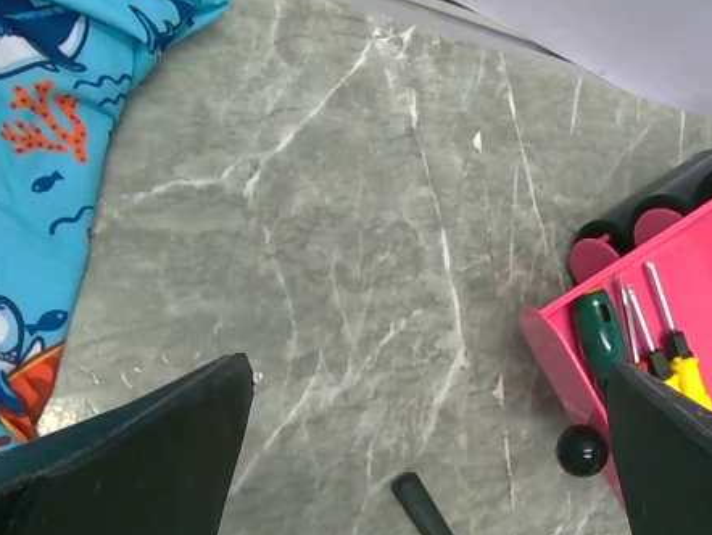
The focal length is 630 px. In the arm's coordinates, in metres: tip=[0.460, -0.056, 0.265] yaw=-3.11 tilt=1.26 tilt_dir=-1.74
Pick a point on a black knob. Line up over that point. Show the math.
Black knob: at (580, 448)
Going straight down, the gripper lands at: (204, 446)
Gap right in the image ≈ 0.184 m
Gap up in the image ≈ 0.003 m
Image right, in the arm's axes = (cos(yaw), sin(yaw)) = (cos(-3.11), sin(-3.11)) = (-1.000, -0.032)
Image up, in the arm's axes = (-sin(yaw), cos(yaw)) = (0.032, -1.000)
Move = gap right · image right + gap up · image up = 0.184 · (-1.000, -0.032) + 0.003 · (0.032, -1.000) = (-0.184, -0.009) m
Goal = tip + move = (0.460, -0.056) + (-0.184, -0.009) = (0.276, -0.065) m
Distance to move = √((-0.184)² + (-0.009)²) = 0.184 m
Lined up before moving (within 0.02 m)? 0.184 ≥ 0.02, so no
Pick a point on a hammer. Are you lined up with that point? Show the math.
Hammer: at (413, 500)
Going straight down, the gripper lands at: (204, 446)
Gap right in the image ≈ 0.129 m
Gap up in the image ≈ -0.025 m
Image right, in the arm's axes = (cos(yaw), sin(yaw)) = (cos(-3.11), sin(-3.11)) = (-1.000, -0.032)
Image up, in the arm's axes = (-sin(yaw), cos(yaw)) = (0.032, -1.000)
Move = gap right · image right + gap up · image up = 0.129 · (-1.000, -0.032) + (-0.025) · (0.032, -1.000) = (-0.130, 0.021) m
Goal = tip + move = (0.460, -0.056) + (-0.130, 0.021) = (0.330, -0.035) m
Distance to move = √((-0.130)² + 0.021²) = 0.132 m
Lined up (within 0.02 m)? 0.132 ≥ 0.02, so no
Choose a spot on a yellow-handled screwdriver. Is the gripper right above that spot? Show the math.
Yellow-handled screwdriver: at (682, 358)
Going straight down, the gripper lands at: (204, 446)
Gap right in the image ≈ 0.254 m
Gap up in the image ≈ 0.062 m
Image right, in the arm's axes = (cos(yaw), sin(yaw)) = (cos(-3.11), sin(-3.11)) = (-1.000, -0.032)
Image up, in the arm's axes = (-sin(yaw), cos(yaw)) = (0.032, -1.000)
Move = gap right · image right + gap up · image up = 0.254 · (-1.000, -0.032) + 0.062 · (0.032, -1.000) = (-0.252, -0.070) m
Goal = tip + move = (0.460, -0.056) + (-0.252, -0.070) = (0.208, -0.126) m
Distance to move = √((-0.252)² + (-0.070)²) = 0.262 m
Lined up (within 0.02 m)? 0.262 ≥ 0.02, so no
